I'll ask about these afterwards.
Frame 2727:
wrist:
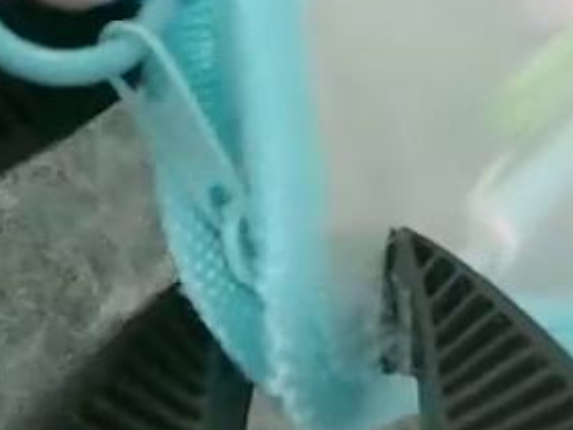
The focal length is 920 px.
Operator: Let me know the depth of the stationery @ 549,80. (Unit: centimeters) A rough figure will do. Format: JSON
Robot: {"answer_cm": 23}
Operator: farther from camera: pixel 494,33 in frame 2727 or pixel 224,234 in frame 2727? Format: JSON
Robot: {"answer": "pixel 494,33 in frame 2727"}
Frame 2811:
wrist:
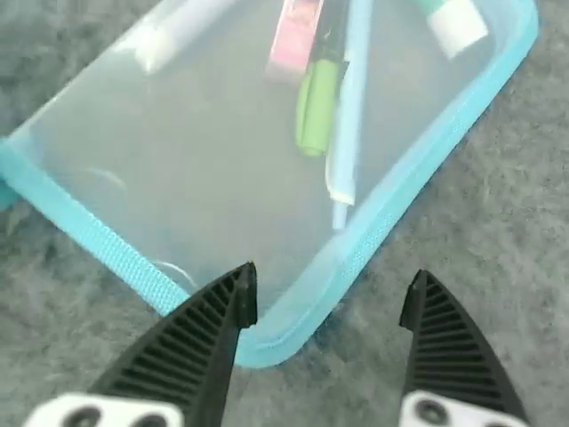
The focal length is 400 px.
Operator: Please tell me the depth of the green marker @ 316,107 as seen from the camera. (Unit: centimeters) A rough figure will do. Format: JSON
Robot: {"answer_cm": 18}
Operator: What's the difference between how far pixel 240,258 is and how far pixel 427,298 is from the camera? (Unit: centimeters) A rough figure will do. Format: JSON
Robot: {"answer_cm": 5}
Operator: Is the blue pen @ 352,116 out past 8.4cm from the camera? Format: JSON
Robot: {"answer": true}
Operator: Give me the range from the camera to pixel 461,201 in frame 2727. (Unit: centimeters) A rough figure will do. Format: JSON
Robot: {"answer_cm": 21}
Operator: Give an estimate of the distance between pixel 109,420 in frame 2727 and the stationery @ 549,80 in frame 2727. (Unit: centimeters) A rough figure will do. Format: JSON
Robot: {"answer_cm": 16}
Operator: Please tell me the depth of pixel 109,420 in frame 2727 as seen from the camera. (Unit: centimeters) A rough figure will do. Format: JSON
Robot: {"answer_cm": 10}
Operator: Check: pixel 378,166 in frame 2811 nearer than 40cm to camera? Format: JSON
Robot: {"answer": true}
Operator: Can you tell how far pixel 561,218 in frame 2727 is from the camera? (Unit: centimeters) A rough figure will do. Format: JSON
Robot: {"answer_cm": 22}
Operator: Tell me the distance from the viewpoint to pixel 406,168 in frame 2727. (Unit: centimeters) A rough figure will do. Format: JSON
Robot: {"answer_cm": 21}
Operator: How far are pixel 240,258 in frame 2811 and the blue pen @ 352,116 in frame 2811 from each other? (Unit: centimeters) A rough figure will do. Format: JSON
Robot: {"answer_cm": 8}
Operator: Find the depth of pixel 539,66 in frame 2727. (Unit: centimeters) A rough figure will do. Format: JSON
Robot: {"answer_cm": 23}
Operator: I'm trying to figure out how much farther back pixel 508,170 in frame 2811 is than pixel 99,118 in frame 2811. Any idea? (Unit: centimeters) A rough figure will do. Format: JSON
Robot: {"answer_cm": 3}
